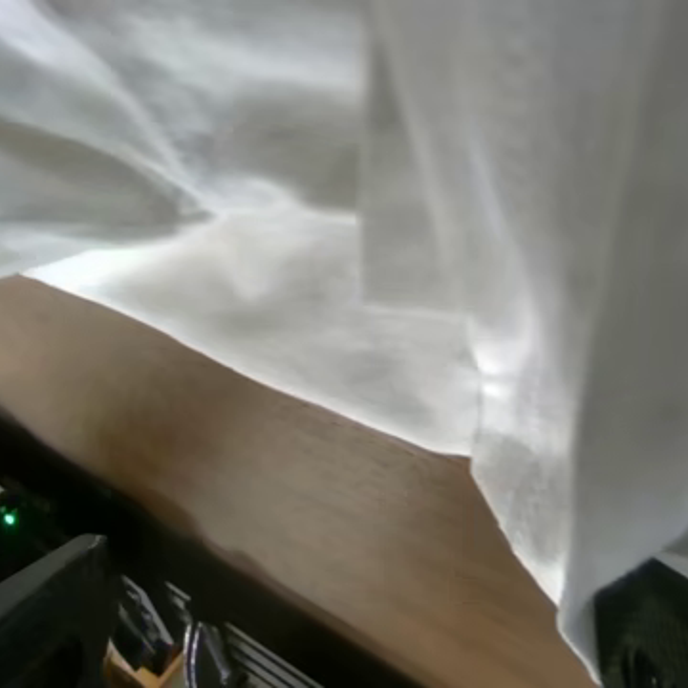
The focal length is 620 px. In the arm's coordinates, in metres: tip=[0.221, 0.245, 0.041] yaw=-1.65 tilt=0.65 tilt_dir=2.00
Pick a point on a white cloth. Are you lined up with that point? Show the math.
White cloth: pixel (557, 228)
Where the gripper would land if it went straight down: (477, 389)
Gap right in the image ≈ 0.007 m
Gap up in the image ≈ 0.038 m
Image right, in the arm's axes = (cos(yaw), sin(yaw)) = (cos(-1.65), sin(-1.65)) = (-0.079, -0.997)
Image up, in the arm's axes = (-sin(yaw), cos(yaw)) = (0.997, -0.079)
Move = gap right × image right + gap up × image up = 0.007 × (-0.079, -0.997) + 0.038 × (0.997, -0.079) = (0.037, -0.010) m
Goal = tip + move = (0.221, 0.245) + (0.037, -0.010) = (0.258, 0.235) m
Distance to move = √(0.037² + (-0.010)²) = 0.038 m
Lined up (within 0.02 m)? 0.038 ≥ 0.02, so no
